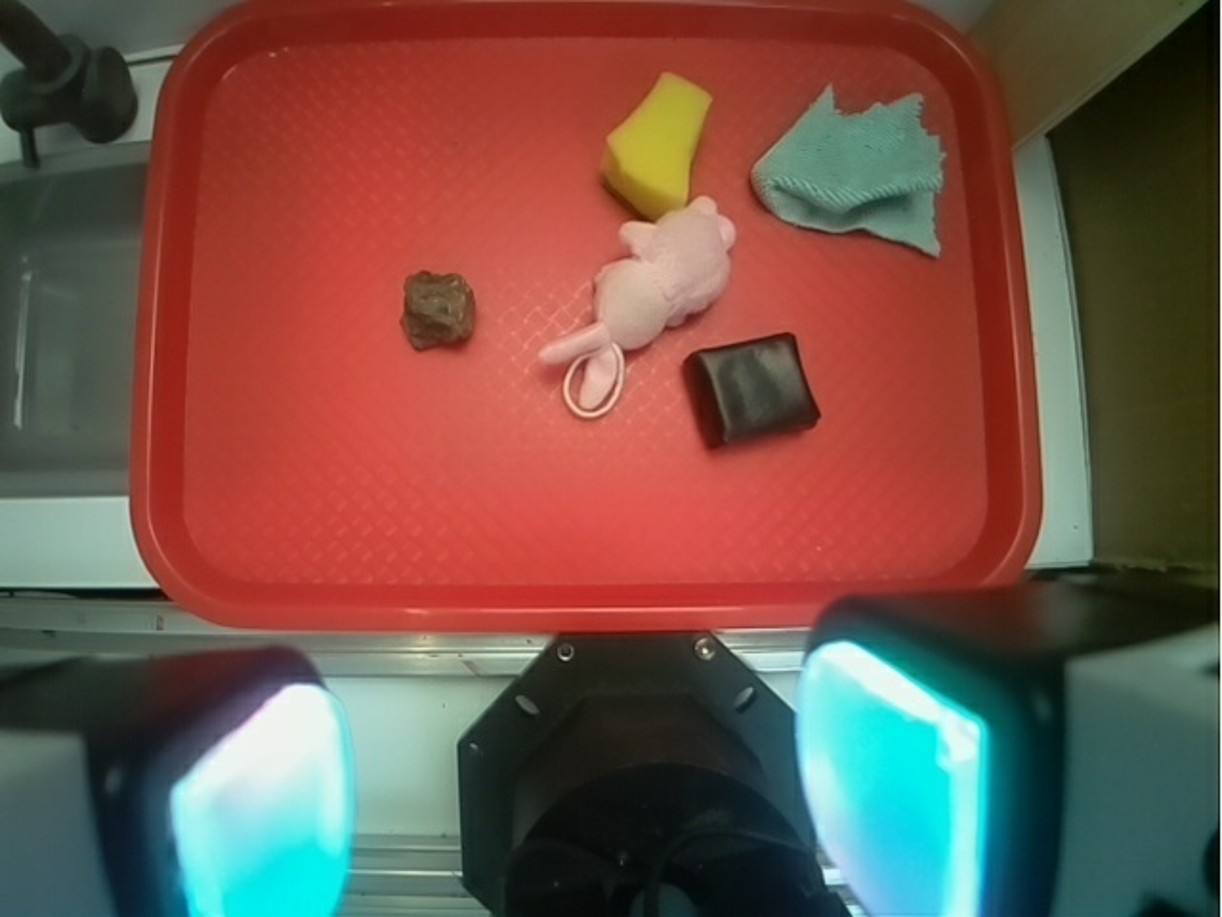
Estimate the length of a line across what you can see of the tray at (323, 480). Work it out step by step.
Real size ≈ 42.4 cm
Edge pixels: (140, 316), (1026, 316)
Size in the image = 1026 - 140 = 886 px
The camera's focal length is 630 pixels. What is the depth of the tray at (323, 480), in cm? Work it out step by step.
Distance from the camera = focal length · real size / size in the image = 630 · 42.4 / 886 = 30.1 cm
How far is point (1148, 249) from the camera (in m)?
0.27
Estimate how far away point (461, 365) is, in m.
0.30
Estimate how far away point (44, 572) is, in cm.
29.7
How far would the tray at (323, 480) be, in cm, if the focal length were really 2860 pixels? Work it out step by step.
Distance from the camera = focal length · real size / size in the image = 2860 · 42.4 / 886 = 136.9 cm
